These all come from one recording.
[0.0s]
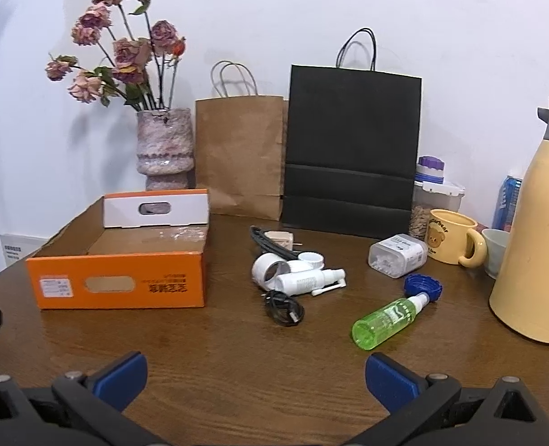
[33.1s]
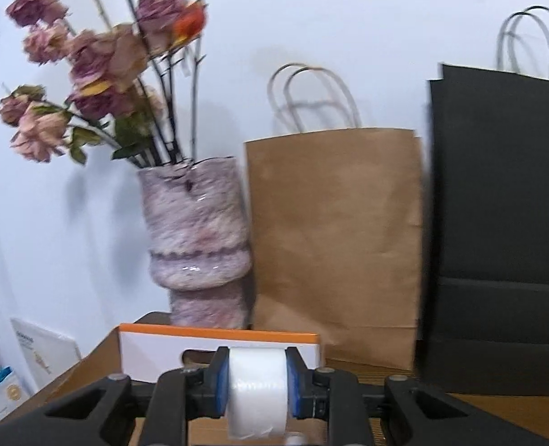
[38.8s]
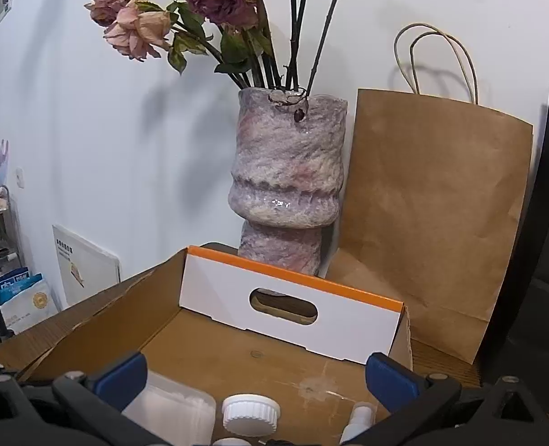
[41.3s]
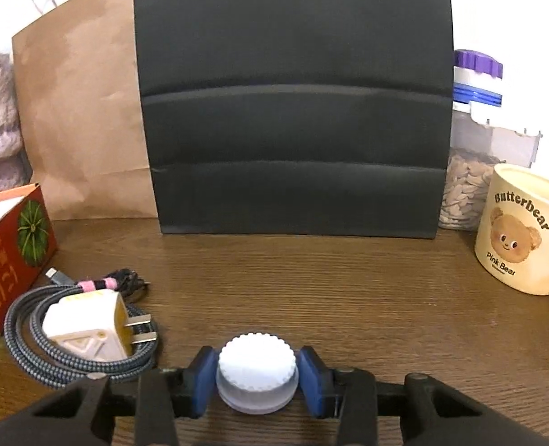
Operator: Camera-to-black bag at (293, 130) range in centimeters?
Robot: 26.1 cm
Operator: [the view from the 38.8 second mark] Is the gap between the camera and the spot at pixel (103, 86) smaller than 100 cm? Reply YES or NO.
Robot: YES
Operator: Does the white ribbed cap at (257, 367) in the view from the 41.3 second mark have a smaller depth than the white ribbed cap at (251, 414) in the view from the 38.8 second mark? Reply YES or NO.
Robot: YES
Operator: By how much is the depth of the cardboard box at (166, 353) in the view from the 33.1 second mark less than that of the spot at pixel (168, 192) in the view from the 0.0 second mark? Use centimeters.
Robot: 33.5 cm
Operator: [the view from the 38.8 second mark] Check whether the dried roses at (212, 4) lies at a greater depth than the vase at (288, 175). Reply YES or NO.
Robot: NO
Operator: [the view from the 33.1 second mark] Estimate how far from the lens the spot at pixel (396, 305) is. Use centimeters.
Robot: 34.5 cm
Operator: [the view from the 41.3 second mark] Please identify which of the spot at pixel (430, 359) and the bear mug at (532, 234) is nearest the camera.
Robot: the spot at pixel (430, 359)
